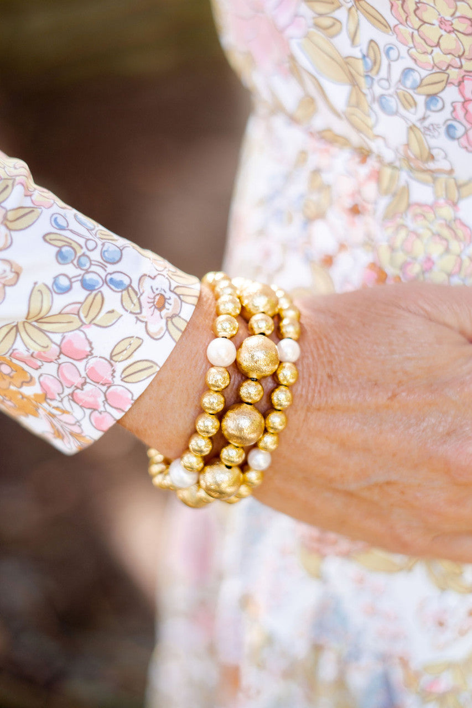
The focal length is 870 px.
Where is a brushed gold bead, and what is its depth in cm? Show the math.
Position in the image: (257, 357)
Opposite edges: (257, 378), (258, 334)
Size in pixels = sqrt((258 - 257)^2 + (378 - 334)^2) = 44 px
Physical size ≈ 1.2 cm
Depth = focal length * physical size / size in pixels = 870 * 1.2 / 44 = 23.7 cm
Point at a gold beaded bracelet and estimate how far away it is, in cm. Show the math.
Position in the image: (249, 391)
Opposite edges: (202, 505), (269, 287)
Size in pixels = sqrt((269 - 202)^2 + (505 - 287)^2) = 228 px
Physical size ≈ 6.3 cm
Depth = focal length * physical size / size in pixels = 870 * 6.3 / 228 = 24.0 cm
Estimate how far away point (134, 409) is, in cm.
23.7
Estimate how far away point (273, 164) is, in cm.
31.8
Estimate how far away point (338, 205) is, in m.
0.288
